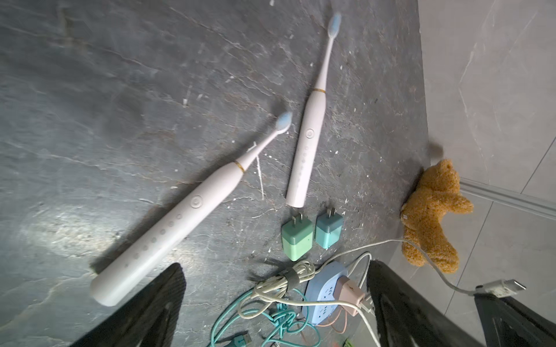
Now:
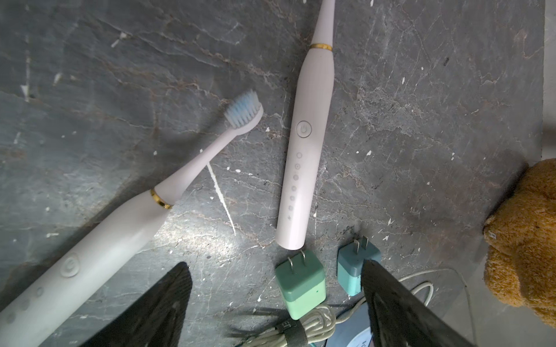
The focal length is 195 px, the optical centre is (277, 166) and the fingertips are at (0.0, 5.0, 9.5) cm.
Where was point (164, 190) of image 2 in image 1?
[241, 161]
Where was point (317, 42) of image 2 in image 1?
[318, 88]
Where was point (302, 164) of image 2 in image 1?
[307, 153]
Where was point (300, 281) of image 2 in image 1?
[299, 231]
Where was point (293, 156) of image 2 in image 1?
[302, 149]
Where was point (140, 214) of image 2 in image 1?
[232, 174]
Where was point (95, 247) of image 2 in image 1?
[208, 192]
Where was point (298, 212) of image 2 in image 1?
[303, 183]
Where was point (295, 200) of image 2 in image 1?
[302, 175]
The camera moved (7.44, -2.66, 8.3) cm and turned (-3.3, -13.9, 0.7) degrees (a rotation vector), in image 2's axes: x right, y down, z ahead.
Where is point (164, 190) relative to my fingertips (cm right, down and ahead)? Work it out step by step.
In image 1: (241, 161)
Lens distortion: small
Corrected for the turn = (241, 161) rotated by (3.3, 13.9, -0.7) degrees = (289, 150)
Shift in x = 289 - 164 = 125 px
Pixels from centre = 289 - 277 = 12 px
Depth = (focal length · move right - pixels from centre · move ahead) / shift = (195 · 7.44 - 12 · 8.3) / 125 = (1450.8 - 99.6) / 125 = 1351.2 / 125 = 10.8 cm
Right of the camera = (x - centre x) · depth / focal length = (164 - 277) · 10.8 / 195 = -6.3 cm
Down from the camera = (y - centre y) · depth / focal length = (190 - 166) · 10.8 / 195 = 1.3 cm
From the fingertips = (right, down, depth) - fingertips = (-6.3, 1.3, 10.8) - (0.0, 5.0, 9.5) = (-6.3, -3.7, 1.3) cm
Would closing now pinch that exact spot? no
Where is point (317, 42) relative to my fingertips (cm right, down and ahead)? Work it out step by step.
In image 1: (318, 88)
Lens distortion: small
Corrected for the turn = (318, 88) rotated by (3.3, 13.9, -0.7) degrees = (372, 66)
Shift in x = 372 - 317 = 55 px
Pixels from centre = 372 - 277 = 95 px
Depth = (focal length · move right - pixels from centre · move ahead) / shift = (195 · 7.44 - 95 · 8.3) / 55 = (1450.8 - 788.5) / 55 = 662.3 / 55 = 12.0 cm
Right of the camera ≈ 2.5 cm
Down from the camera ≈ -7.1 cm
From the fingertips = (right, down, depth) - fingertips = (2.5, -7.1, 12.0) - (0.0, 5.0, 9.5) = (2.5, -12.1, 2.5) cm
Would closing now pinch that exact spot? no
